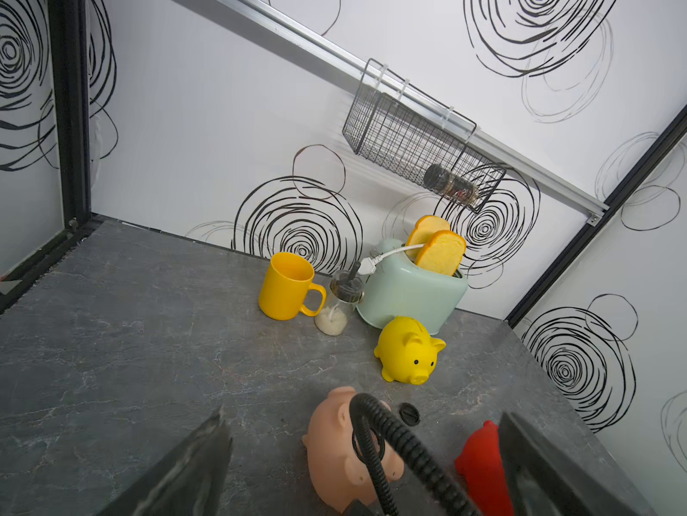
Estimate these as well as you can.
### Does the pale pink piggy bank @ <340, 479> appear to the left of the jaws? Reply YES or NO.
YES.

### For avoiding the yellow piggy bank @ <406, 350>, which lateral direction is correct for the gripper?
Left.

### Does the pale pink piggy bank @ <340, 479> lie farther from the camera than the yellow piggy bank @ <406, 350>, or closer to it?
Closer.

